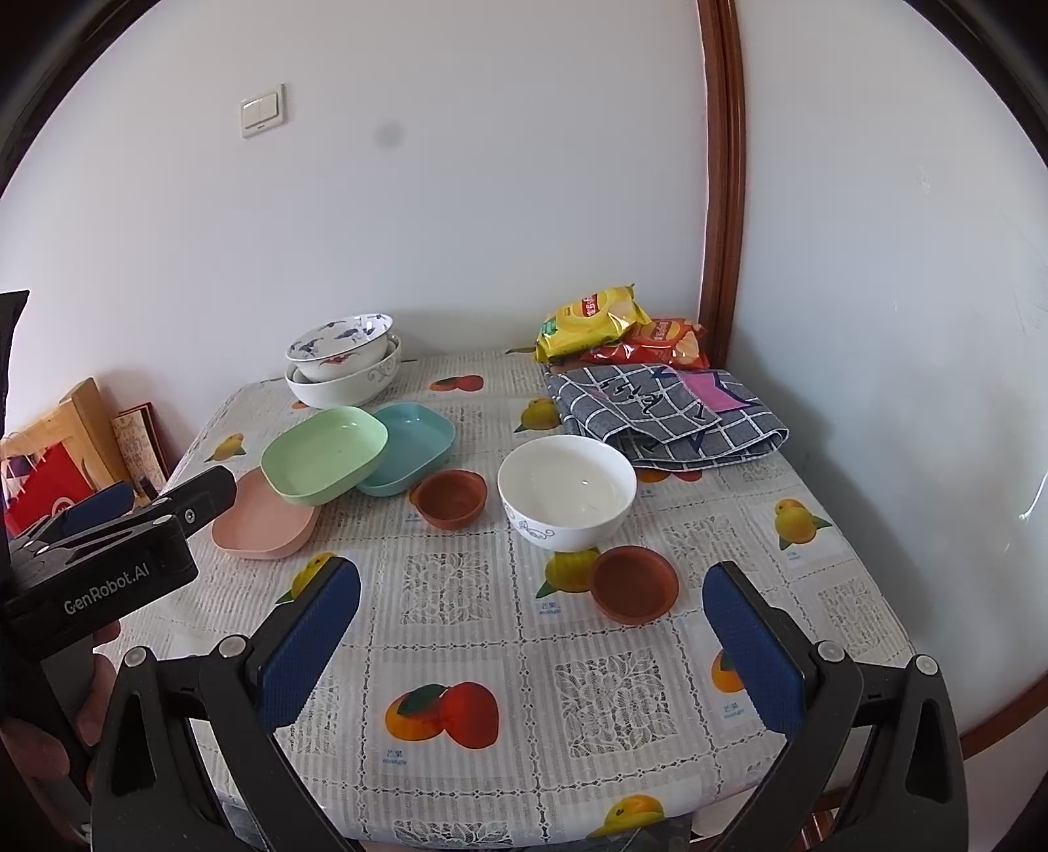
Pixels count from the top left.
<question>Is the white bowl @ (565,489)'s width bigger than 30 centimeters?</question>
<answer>nope</answer>
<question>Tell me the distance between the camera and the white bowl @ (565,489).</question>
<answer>40.0 centimeters</answer>
